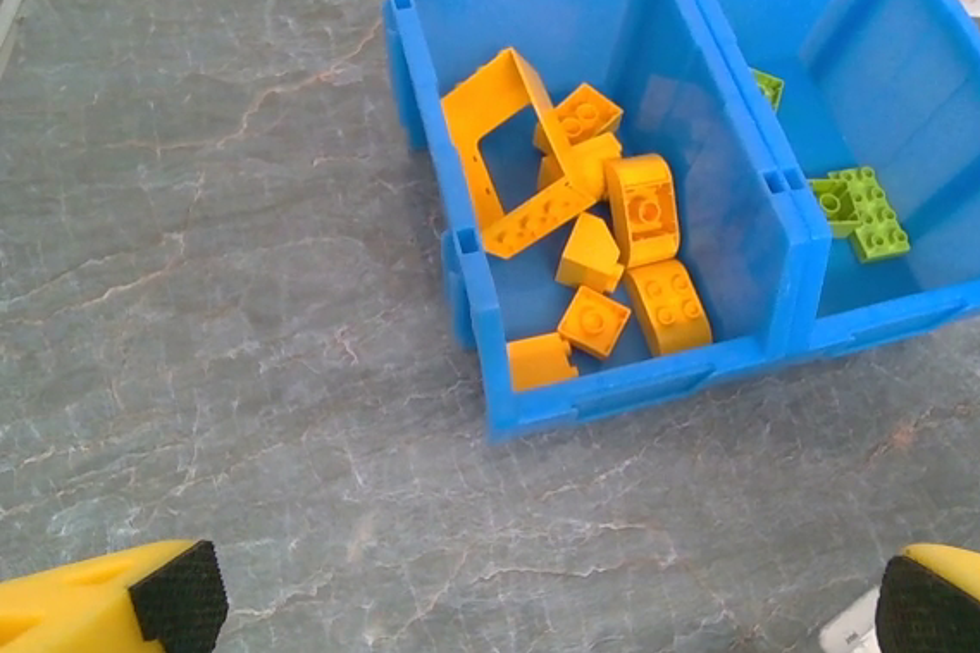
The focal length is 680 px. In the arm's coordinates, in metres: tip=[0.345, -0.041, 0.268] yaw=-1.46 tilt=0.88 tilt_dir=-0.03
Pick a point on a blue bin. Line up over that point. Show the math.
Blue bin: at (660, 12)
Going straight down, the gripper lands at: (472, 609)
Offset right in the image ≈ 0.086 m
Offset up in the image ≈ 0.293 m
Image right, in the arm's axes = (cos(yaw), sin(yaw)) = (cos(-1.46), sin(-1.46)) = (0.111, -0.994)
Image up, in the arm's axes = (-sin(yaw), cos(yaw)) = (0.994, 0.111)
Move = offset right × image right + offset up × image up = 0.086 × (0.111, -0.994) + 0.293 × (0.994, 0.111) = (0.301, -0.053) m
Goal = tip + move = (0.345, -0.041) + (0.301, -0.053) = (0.646, -0.094) m
Distance to move = √(0.301² + (-0.053)²) = 0.306 m
Lined up to begin with (within 0.02 m)? 0.306 ≥ 0.02, so no
